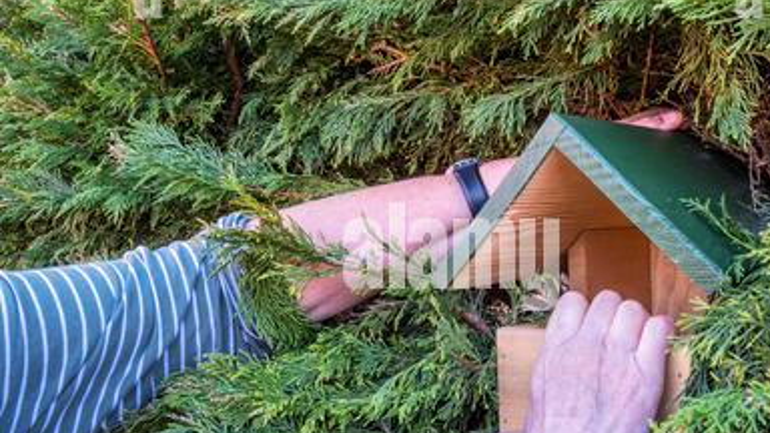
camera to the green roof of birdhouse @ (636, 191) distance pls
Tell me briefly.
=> Around 848 millimetres.
